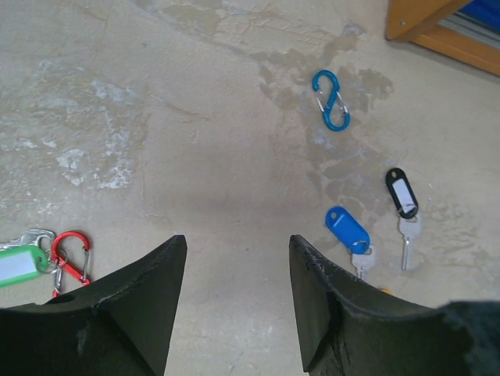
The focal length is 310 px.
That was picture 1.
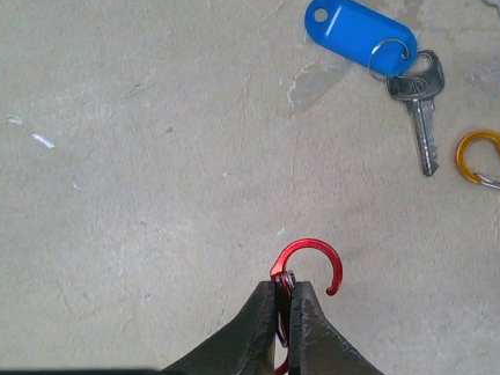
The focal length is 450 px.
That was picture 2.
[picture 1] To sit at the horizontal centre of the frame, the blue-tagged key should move left.
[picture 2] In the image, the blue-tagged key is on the right.
